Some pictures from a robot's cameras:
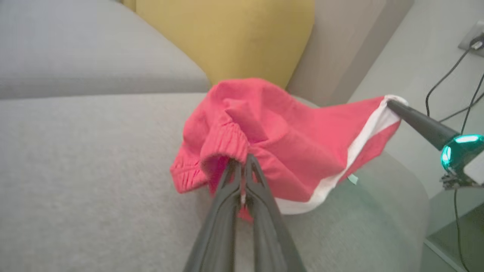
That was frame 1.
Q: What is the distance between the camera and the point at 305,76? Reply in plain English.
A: The camera sees the point at 305,76 at a depth of 0.766 m.
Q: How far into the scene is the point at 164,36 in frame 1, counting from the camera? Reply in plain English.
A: The distance from the camera to the point at 164,36 in frame 1 is 0.937 m.
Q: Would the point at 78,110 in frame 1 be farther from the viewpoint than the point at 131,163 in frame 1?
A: yes
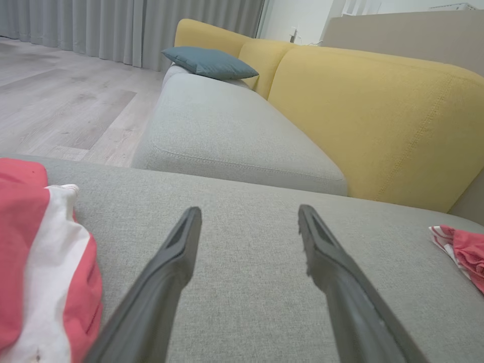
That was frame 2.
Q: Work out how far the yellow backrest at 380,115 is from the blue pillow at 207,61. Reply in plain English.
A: Between the yellow backrest at 380,115 and the blue pillow at 207,61, the distance is 1.185 m.
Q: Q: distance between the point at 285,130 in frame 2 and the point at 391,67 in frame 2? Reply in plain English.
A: The segment joining the point at 285,130 in frame 2 and the point at 391,67 in frame 2 has a length of 0.349 m.
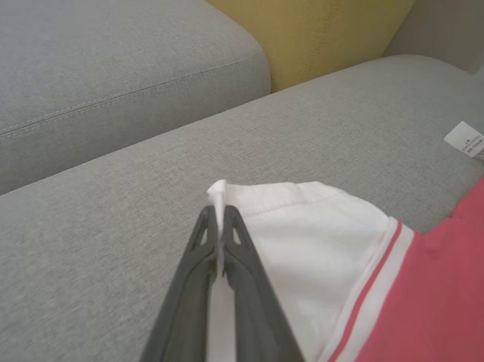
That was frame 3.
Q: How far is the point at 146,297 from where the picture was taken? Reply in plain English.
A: In this image, the depth of the point at 146,297 is roughly 0.136 m.
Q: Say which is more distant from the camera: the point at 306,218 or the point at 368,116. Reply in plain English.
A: Measured from the camera, the farther of the point at 306,218 and the point at 368,116 is the point at 368,116.
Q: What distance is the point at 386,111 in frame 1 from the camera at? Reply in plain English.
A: Measured from the camera, the point at 386,111 in frame 1 is 0.251 m away.
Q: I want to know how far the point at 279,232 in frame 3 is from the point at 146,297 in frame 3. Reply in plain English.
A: From the point at 279,232 in frame 3 to the point at 146,297 in frame 3 it is 0.086 m.
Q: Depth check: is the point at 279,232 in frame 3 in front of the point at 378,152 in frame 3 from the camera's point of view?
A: yes
